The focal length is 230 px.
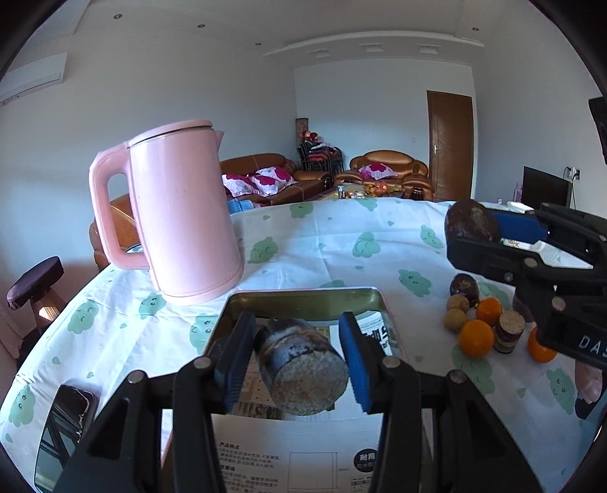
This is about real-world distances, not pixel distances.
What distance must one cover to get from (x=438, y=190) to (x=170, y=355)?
450.9cm

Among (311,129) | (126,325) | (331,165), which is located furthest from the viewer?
(311,129)

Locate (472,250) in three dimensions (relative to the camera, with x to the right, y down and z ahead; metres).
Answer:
(0.087, -0.004, 0.091)

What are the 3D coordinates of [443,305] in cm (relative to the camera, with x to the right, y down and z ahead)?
(17.7, 5.6, 23.7)

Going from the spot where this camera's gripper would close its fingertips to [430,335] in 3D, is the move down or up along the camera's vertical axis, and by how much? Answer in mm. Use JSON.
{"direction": "down", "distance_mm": 44}

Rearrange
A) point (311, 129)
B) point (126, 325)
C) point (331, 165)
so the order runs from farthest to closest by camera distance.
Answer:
point (311, 129) > point (331, 165) > point (126, 325)

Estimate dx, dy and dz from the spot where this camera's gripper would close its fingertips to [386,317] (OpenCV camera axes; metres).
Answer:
(0.076, 0.014, 0.051)

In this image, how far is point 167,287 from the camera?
0.900 feet

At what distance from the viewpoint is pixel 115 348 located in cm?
19.9

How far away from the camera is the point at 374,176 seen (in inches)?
122.83

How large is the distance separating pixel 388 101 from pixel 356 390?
14.936 feet

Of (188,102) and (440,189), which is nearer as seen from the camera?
(188,102)

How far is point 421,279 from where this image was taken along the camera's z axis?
0.290m

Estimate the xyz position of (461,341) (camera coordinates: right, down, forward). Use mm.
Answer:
(158, 79, 172)

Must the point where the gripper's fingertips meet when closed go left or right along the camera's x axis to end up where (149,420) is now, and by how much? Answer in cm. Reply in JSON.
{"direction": "left", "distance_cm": 4.7}

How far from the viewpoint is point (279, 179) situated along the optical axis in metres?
2.819

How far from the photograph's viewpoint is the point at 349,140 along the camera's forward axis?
12.719 feet

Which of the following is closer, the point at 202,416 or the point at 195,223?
the point at 202,416

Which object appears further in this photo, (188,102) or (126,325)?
(188,102)

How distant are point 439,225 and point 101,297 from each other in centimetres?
62.0

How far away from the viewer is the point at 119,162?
196 mm

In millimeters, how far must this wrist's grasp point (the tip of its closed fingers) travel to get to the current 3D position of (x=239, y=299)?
112

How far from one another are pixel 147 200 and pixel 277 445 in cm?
27.4

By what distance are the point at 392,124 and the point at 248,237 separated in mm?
4211

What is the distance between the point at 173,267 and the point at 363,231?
0.317 metres

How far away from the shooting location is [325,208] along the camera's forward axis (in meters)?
0.427

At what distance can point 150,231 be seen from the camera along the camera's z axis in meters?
0.240
